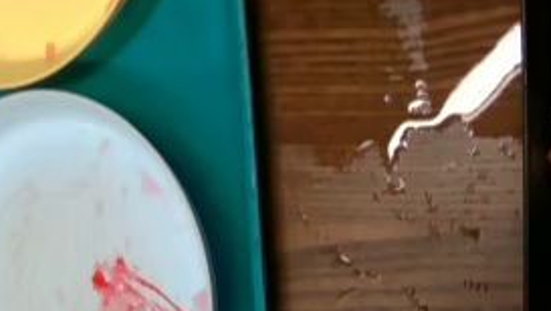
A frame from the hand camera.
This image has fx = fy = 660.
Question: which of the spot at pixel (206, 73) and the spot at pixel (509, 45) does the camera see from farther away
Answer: spot at pixel (206, 73)

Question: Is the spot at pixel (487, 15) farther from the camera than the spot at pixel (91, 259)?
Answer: no

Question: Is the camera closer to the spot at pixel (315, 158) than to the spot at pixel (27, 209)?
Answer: yes

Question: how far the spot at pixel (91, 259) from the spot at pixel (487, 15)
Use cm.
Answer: 18.8

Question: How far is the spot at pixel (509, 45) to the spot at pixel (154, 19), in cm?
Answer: 13.9

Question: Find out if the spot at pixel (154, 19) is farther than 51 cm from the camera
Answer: no

